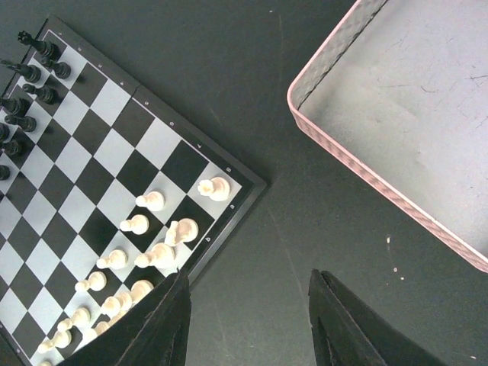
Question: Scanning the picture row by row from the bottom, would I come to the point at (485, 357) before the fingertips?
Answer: Yes

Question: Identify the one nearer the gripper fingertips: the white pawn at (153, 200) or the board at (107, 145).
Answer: The white pawn

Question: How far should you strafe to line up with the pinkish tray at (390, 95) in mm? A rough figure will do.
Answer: 100 mm right

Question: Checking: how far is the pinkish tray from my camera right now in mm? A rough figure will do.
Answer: About 208 mm

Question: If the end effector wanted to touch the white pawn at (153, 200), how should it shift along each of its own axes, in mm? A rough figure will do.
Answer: 75 mm left, 44 mm down, 136 mm forward

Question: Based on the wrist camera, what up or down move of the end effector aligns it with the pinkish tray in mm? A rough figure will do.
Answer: 36 mm up

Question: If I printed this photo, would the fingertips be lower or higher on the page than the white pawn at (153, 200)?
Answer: Lower

